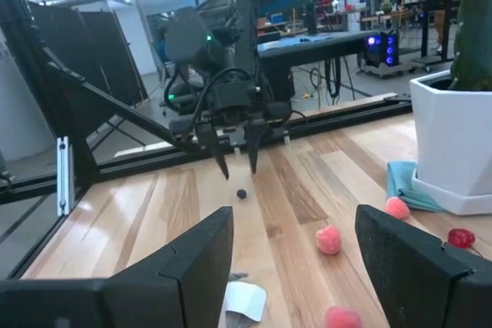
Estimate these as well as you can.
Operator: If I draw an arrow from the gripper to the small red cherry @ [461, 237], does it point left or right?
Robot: right
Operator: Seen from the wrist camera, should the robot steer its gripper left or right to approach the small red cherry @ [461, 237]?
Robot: right
